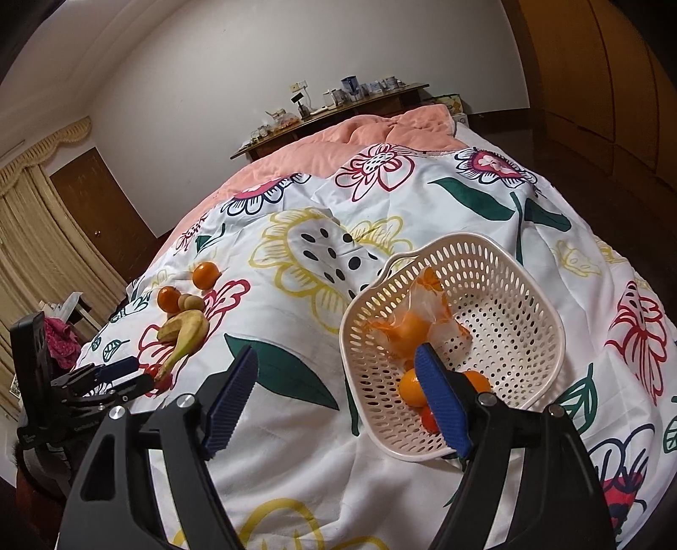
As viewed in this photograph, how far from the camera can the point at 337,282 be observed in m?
0.310

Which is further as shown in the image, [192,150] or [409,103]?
[192,150]

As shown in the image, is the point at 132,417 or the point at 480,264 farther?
the point at 480,264

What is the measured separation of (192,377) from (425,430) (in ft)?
0.669

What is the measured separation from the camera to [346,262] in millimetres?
360

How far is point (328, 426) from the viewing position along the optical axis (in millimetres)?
172

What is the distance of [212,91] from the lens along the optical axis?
6.886 feet

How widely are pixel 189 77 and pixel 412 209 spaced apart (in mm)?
3214

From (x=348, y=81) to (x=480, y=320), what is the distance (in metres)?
2.457

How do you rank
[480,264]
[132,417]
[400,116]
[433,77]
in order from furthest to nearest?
1. [433,77]
2. [400,116]
3. [480,264]
4. [132,417]

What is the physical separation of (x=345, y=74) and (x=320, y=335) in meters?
2.805

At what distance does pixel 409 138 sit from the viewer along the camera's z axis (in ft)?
2.465

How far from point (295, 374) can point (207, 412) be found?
0.123 meters

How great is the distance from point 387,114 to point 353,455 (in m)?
2.484

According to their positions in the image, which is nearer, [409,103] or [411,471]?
[411,471]

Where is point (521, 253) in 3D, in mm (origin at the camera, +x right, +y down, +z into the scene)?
(212, -30, 244)

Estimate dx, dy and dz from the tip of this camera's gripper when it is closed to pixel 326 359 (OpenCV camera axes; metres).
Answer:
(-0.010, 0.033, 0.091)

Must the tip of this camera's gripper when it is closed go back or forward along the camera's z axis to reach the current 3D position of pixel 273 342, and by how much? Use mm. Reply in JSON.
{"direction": "forward", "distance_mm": 75}

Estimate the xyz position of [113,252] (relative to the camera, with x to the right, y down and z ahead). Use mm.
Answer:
(-3074, -372, 2592)

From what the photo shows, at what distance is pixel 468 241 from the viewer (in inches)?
8.41

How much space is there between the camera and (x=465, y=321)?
0.239 meters

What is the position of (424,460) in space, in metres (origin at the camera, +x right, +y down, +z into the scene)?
(0.060, 0.124, 0.139)

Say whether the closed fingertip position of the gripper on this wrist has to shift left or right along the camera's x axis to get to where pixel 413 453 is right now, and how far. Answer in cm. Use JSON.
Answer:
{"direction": "right", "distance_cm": 5.3}

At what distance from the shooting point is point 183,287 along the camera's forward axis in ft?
1.180

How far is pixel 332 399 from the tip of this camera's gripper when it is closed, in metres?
0.085

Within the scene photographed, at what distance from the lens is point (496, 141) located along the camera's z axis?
200.6 centimetres

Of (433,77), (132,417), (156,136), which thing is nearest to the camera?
(132,417)
